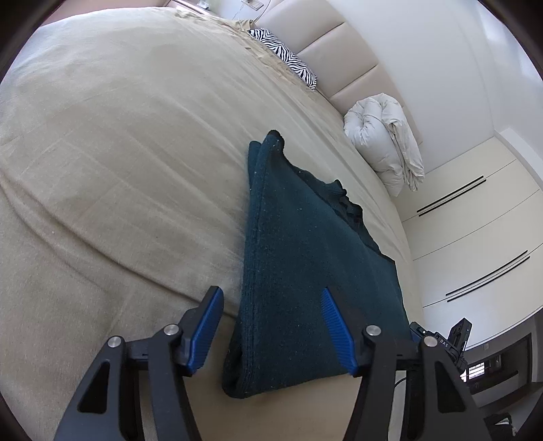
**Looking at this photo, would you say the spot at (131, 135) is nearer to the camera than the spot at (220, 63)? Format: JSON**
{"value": true}

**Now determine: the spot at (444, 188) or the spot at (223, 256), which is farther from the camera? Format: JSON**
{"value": "spot at (444, 188)"}

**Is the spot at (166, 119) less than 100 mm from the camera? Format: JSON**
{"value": false}

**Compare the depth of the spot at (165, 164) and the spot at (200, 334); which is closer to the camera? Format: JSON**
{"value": "spot at (200, 334)"}

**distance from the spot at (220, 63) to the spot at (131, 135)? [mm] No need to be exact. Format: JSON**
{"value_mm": 302}

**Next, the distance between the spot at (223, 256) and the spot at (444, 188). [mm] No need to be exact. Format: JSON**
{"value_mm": 2579}

